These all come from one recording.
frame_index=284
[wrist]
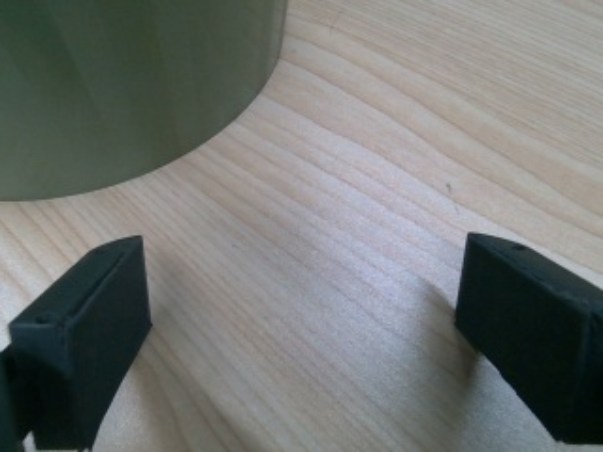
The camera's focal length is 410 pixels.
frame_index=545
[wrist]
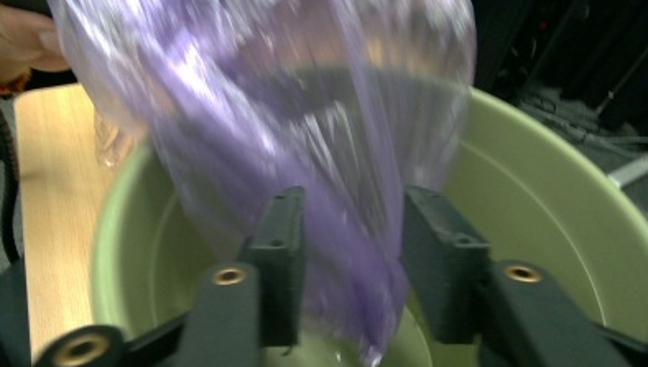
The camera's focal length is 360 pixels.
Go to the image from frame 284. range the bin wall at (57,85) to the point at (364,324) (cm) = 8.4
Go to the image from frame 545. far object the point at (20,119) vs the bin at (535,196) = point at (20,119)
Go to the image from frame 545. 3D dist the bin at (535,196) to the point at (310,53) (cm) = 14.2
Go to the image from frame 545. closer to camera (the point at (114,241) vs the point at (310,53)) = point at (114,241)
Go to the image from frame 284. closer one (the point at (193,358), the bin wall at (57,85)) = bin wall at (57,85)
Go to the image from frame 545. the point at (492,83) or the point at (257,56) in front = point at (257,56)
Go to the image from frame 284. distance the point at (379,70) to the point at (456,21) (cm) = 4.5
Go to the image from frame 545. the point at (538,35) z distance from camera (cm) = 156.4
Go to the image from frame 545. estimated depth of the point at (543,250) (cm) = 18.8
